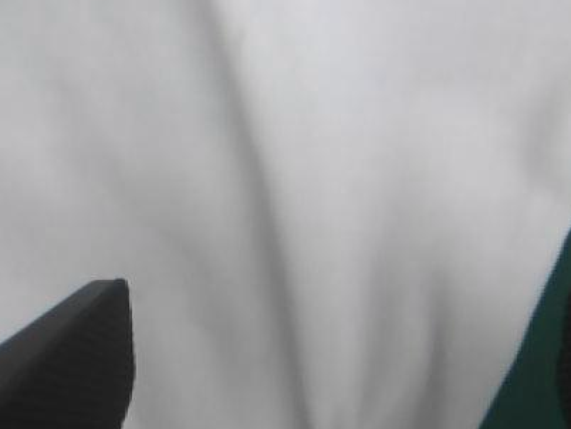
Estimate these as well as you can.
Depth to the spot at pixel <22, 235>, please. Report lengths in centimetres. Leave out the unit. 19.4
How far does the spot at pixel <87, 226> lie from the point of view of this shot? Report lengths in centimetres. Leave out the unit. 18.9
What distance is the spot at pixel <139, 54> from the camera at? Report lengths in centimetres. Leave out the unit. 17.1
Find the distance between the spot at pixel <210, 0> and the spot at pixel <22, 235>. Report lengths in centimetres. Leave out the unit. 8.2
